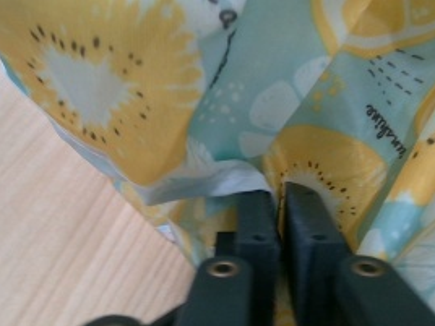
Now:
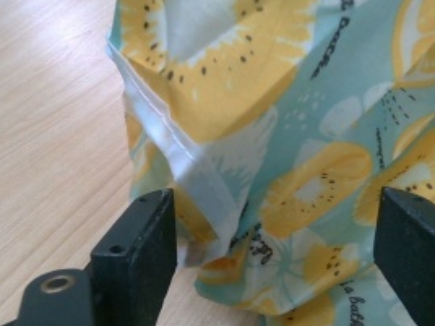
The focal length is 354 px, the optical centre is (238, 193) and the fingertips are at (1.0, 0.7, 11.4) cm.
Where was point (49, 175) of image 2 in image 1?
[32, 218]
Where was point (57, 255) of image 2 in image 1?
[54, 302]
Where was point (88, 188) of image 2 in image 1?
[71, 222]
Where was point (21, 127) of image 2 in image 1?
out of view
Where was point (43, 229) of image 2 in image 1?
[35, 277]
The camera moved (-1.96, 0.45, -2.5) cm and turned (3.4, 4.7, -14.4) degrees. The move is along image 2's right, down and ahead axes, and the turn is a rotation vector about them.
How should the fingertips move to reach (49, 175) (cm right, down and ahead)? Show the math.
In image 1: (32, 218)
Lens distortion: small
Corrected for the turn = (32, 218) rotated by (-3.4, -4.7, 14.4) degrees = (-11, 182)
Shift in x = -11 - 49 = -60 px
Pixels from centre = -11 - 238 = -249 px
Depth = (focal length · move right - pixels from centre · move ahead) / shift = (354 · (-1.96) - (-249) · (-2.5)) / (-60) = (-693.84 - 622.5) / (-60) = -1316.34 / (-60) = 21.9 cm
Right of the camera ≈ -11.8 cm
Down from the camera ≈ -1.1 cm
From the fingertips = (right, down, depth) - fingertips = (-11.8, -1.1, 21.9) - (1.0, 0.7, 11.4) = (-12.8, -1.8, 10.5) cm
Between the fingers? no
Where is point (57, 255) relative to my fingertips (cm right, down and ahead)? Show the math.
In image 1: (54, 302)
Lens distortion: small
Corrected for the turn = (54, 302) rotated by (-3.4, -4.7, 14.4) degrees = (-14, 275)
Shift in x = -14 - 57 = -71 px
Pixels from centre = -14 - 238 = -252 px
Depth = (focal length · move right - pixels from centre · move ahead) / shift = (354 · (-1.96) - (-252) · (-2.5)) / (-71) = (-693.84 - 630) / (-71) = -1323.84 / (-71) = 18.6 cm
Right of the camera = (x - centre x) · depth / focal length = (57 - 238) · 18.6 / 354 = -9.5 cm
Down from the camera = (y - centre y) · depth / focal length = (255 - 193) · 18.6 / 354 = 3.3 cm
From the fingertips = (right, down, depth) - fingertips = (-9.5, 3.3, 18.6) - (1.0, 0.7, 11.4) = (-10.5, 2.6, 7.2) cm
Between the fingers? no
